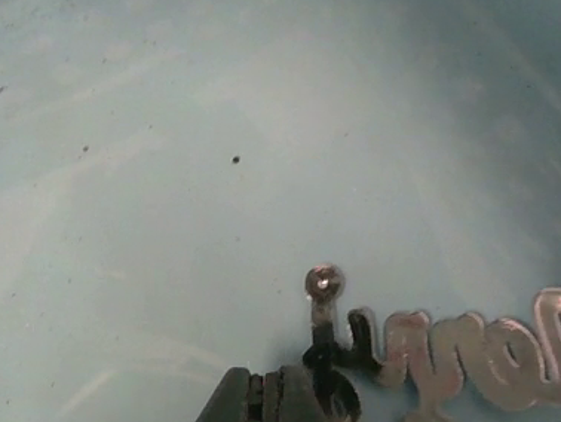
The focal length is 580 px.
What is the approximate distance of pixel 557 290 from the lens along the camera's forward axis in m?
0.110

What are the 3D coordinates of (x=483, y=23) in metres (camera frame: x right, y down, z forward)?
(0.045, -0.042, 0.129)

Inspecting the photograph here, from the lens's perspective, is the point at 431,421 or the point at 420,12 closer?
the point at 431,421

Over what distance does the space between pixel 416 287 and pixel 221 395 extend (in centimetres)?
4.7

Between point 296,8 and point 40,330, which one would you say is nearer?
point 40,330

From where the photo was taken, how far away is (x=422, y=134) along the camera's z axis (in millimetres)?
121

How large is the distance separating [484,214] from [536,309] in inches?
0.79

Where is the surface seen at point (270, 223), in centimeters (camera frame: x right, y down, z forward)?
(-0.2, 0.2, 11.5)

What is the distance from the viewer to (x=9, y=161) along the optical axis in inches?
4.70

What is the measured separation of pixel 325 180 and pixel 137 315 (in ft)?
0.148

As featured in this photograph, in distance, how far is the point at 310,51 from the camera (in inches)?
4.98

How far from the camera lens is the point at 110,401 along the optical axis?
0.105 meters

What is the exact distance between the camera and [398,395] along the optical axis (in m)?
0.105

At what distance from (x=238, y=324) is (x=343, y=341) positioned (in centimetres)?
2.0

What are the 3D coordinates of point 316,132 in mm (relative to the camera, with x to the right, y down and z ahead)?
(7, -16, 121)

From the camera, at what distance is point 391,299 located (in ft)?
0.362

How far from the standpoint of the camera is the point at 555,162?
118 millimetres

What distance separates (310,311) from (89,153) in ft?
0.183

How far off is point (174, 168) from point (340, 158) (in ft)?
0.112

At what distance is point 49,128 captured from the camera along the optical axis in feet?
0.399
